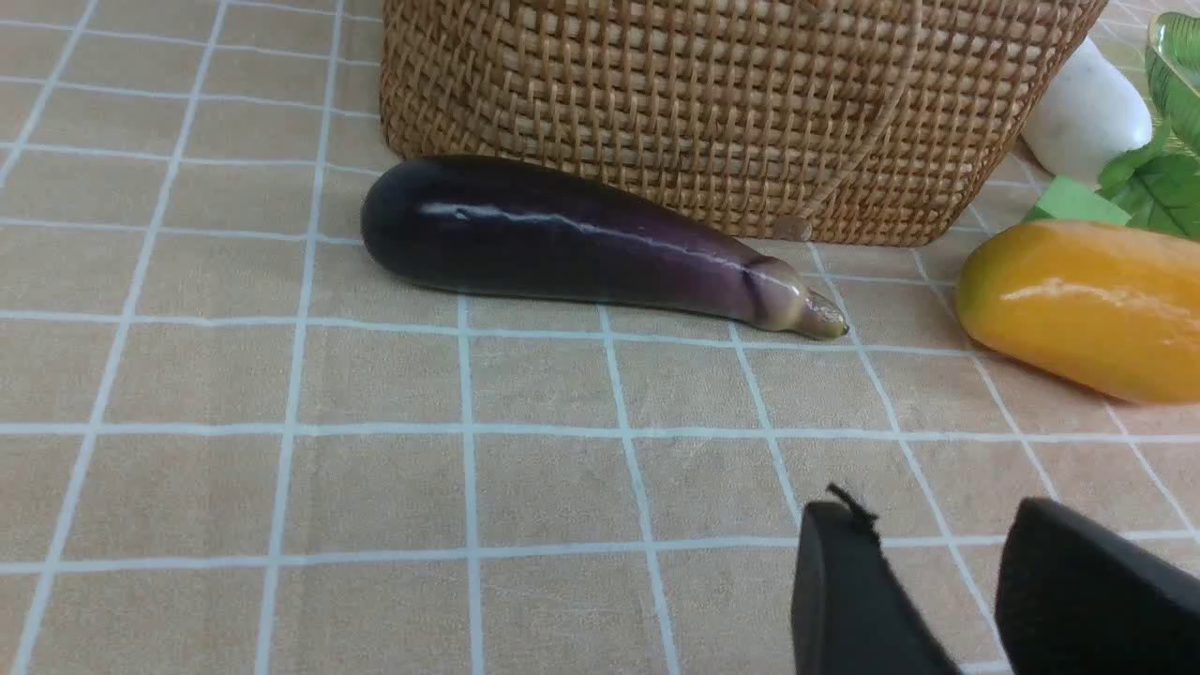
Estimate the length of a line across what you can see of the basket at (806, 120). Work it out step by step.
Physical span ≈ 23.9 cm
Edge pixels: (382, 122), (1022, 122)
Span in pixels = 1022 − 382 = 640 px
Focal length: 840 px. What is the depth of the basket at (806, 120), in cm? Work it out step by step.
Depth = focal length × physical span / span in pixels = 840 × 23.9 / 640 = 31.4 cm
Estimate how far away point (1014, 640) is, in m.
0.109
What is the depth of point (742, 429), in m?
0.270
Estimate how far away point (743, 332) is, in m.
0.303
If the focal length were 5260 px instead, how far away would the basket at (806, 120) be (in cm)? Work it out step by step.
Depth = focal length × physical span / span in pixels = 5260 × 23.9 / 640 = 196.4 cm
